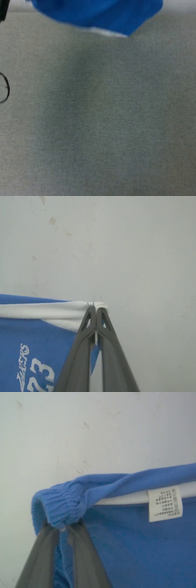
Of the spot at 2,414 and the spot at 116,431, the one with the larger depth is the spot at 116,431.
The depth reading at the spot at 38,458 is 27.8 centimeters.
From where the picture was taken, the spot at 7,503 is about 26.4 centimeters away.
